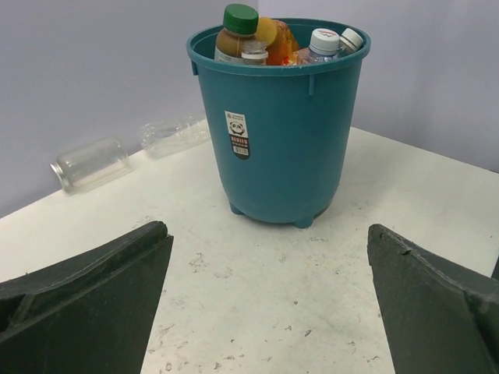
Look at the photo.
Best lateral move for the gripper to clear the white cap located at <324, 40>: left.
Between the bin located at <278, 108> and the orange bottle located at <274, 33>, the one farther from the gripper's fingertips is the orange bottle.
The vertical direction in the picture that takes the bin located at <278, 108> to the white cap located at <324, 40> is up.
